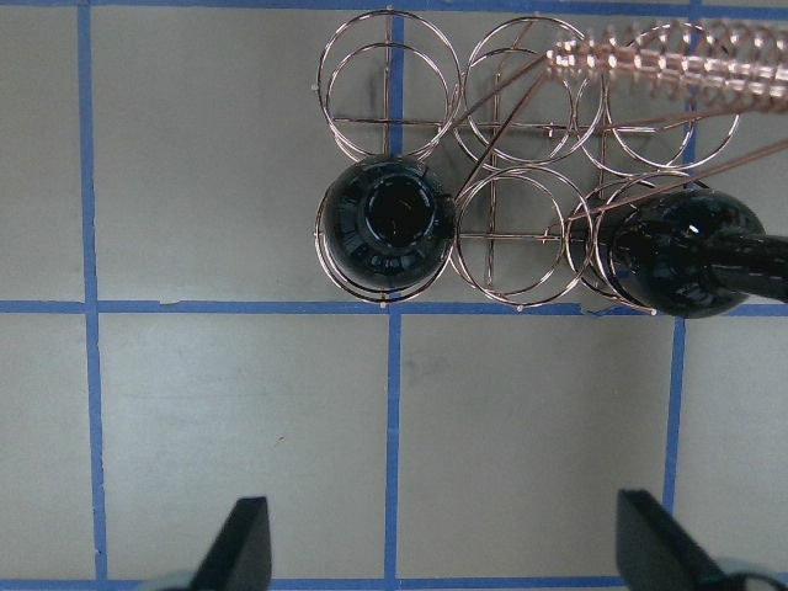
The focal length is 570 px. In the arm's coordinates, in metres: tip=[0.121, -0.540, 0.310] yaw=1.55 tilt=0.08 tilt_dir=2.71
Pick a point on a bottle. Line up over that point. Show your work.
Bottle: pixel (365, 202)
Where the gripper would land: (400, 352)
Offset right in the picture ≈ -0.021 m
Offset up in the picture ≈ 0.100 m
Picture right, in the arm's axes = (cos(yaw), sin(yaw)) = (cos(1.55), sin(1.55)) = (0.021, 1.000)
Picture up, in the arm's axes = (-sin(yaw), cos(yaw)) = (-1.000, 0.021)
Move = offset right × picture right + offset up × picture up = -0.021 × (0.021, 1.000) + 0.100 × (-1.000, 0.021) = (-0.100, -0.019) m
Target = tip + move = (0.121, -0.540) + (-0.100, -0.019) = (0.021, -0.559) m
Length of the move = √((-0.100)² + (-0.019)²) = 0.102 m
Lined up before the move (within 0.02 m)? 0.102 ≥ 0.02, so no
